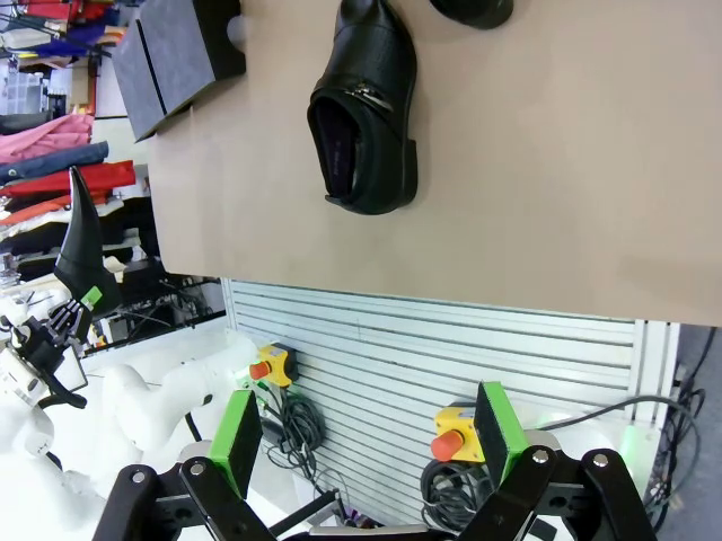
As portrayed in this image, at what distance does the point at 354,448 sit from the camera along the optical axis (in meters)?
0.860

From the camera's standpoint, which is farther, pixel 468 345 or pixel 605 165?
pixel 468 345

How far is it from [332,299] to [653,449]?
61.3cm

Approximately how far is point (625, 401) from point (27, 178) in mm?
2211

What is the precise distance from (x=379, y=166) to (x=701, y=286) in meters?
0.317

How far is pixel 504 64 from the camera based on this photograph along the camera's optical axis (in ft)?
1.100

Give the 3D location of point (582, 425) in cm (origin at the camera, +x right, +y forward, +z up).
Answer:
(29.8, 47.2, -19.8)

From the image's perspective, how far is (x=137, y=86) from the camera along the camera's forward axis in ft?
2.442

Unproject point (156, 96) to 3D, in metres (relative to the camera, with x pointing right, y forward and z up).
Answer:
(-0.421, 0.710, 0.374)

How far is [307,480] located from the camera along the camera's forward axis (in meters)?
1.020

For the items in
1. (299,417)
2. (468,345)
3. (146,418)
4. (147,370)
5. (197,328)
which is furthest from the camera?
(197,328)

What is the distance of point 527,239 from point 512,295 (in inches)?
2.35

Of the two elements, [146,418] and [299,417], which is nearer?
[146,418]

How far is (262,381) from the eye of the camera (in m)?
0.970

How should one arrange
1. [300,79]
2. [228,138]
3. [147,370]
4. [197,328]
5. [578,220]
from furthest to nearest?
[197,328] > [147,370] > [228,138] > [300,79] > [578,220]

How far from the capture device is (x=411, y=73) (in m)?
0.395

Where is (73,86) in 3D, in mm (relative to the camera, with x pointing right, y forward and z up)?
(-4750, 5024, 3180)

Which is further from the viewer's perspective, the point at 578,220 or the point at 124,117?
the point at 124,117

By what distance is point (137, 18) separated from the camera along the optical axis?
640mm

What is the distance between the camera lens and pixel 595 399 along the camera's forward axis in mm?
470

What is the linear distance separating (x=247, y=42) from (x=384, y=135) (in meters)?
0.393

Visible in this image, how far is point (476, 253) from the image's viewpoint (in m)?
0.409

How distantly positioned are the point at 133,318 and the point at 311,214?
10.560 feet
